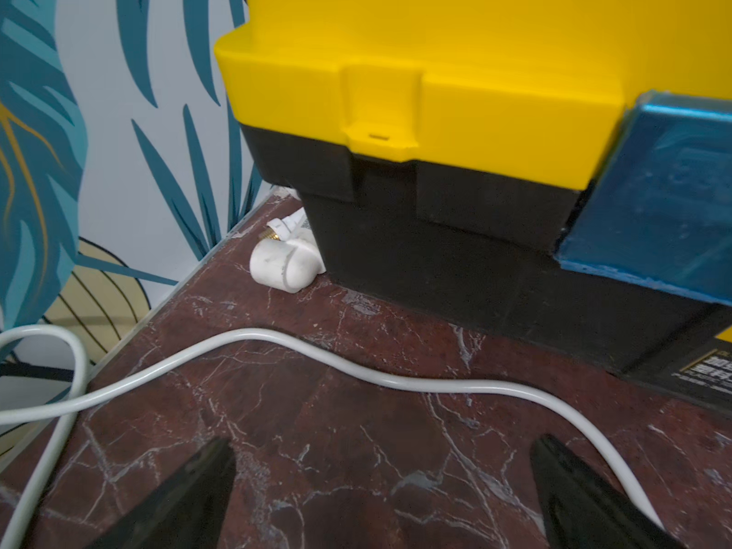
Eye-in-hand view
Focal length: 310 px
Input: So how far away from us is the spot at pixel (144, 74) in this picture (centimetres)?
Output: 24.0 cm
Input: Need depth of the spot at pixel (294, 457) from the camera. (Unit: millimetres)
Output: 178 mm
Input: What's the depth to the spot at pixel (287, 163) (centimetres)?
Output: 13.8 cm
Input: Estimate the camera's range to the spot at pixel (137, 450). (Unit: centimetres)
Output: 18.9 cm
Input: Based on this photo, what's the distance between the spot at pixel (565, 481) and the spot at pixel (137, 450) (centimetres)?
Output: 22.2 cm
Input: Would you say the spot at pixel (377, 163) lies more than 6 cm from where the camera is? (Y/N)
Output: Y
